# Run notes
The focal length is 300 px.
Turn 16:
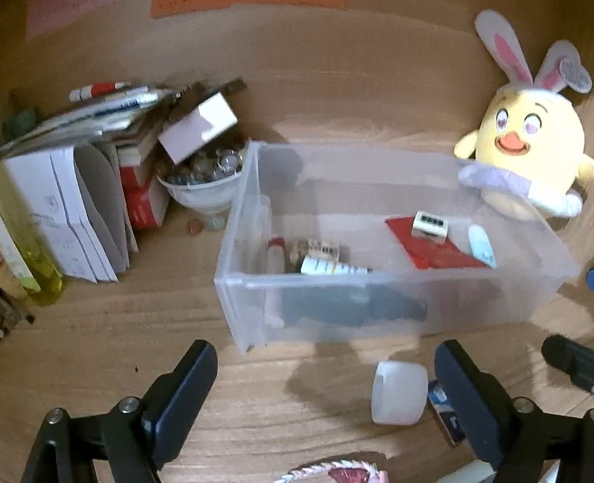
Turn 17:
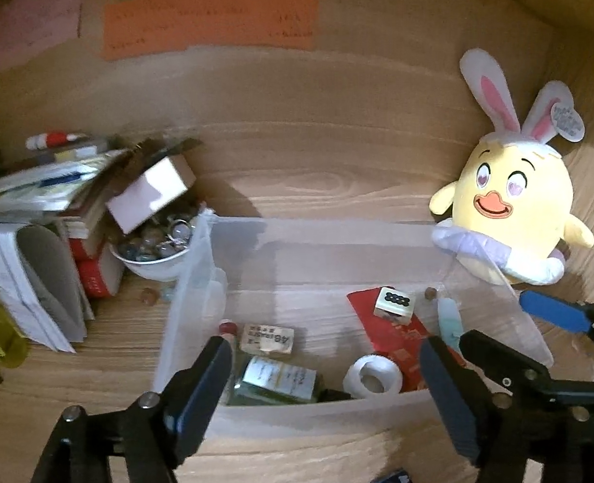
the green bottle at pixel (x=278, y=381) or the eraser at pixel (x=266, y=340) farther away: The eraser
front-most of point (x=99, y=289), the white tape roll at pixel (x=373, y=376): The white tape roll at pixel (x=373, y=376)
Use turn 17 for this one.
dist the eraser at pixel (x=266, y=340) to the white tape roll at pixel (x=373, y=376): 8.6 centimeters
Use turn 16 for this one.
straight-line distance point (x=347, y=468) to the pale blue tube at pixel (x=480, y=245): 23.5 centimeters
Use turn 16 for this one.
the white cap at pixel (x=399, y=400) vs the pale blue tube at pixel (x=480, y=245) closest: The white cap
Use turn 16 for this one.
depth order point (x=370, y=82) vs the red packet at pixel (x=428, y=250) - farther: Point (x=370, y=82)
